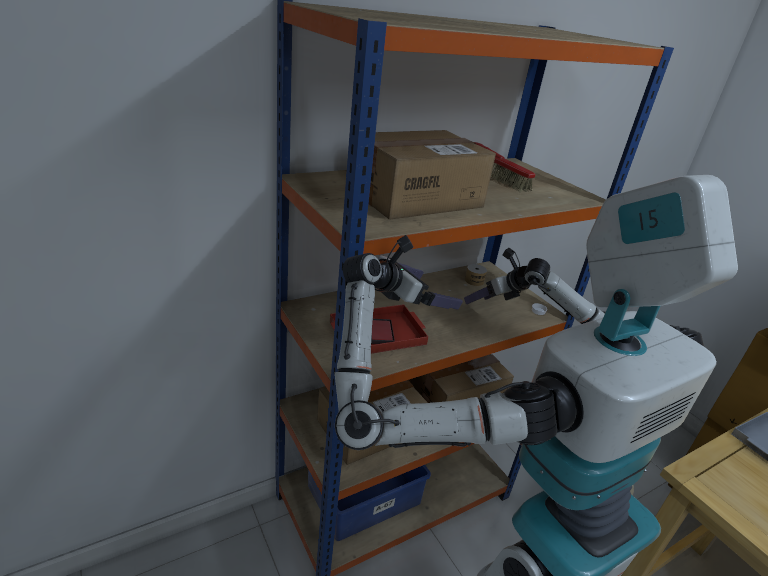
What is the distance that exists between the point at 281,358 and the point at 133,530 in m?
0.82

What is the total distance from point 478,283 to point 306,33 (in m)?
1.01

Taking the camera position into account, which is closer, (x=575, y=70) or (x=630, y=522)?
(x=630, y=522)

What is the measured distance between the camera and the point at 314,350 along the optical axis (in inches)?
56.85

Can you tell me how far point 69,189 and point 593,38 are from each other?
4.452 ft

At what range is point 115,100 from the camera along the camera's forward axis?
1.14 m

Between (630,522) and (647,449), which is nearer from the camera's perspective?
(647,449)

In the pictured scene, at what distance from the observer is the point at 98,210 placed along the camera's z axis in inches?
48.72

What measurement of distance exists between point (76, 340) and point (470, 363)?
4.211ft

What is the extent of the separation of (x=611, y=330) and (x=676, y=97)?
168.9 centimetres

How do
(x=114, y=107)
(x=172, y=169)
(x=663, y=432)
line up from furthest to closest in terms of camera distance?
(x=172, y=169) → (x=114, y=107) → (x=663, y=432)

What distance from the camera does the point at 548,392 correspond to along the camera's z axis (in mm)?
911

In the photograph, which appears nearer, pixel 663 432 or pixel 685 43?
pixel 663 432

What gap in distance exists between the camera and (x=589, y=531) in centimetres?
109.8

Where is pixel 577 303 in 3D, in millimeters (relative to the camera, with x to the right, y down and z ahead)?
(547, 44, 1440)

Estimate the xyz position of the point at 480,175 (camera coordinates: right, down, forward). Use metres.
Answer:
(0.248, -0.289, 1.308)

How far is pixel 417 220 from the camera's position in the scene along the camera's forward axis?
1.25 m

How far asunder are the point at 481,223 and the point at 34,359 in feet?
3.99

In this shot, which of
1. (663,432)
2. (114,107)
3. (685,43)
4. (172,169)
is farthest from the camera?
(685,43)

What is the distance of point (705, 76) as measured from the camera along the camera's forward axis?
2189 millimetres

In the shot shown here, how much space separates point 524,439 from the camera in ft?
2.95

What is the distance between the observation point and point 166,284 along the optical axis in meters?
1.42

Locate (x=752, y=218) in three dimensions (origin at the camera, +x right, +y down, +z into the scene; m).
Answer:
(1.657, -0.313, 2.290)
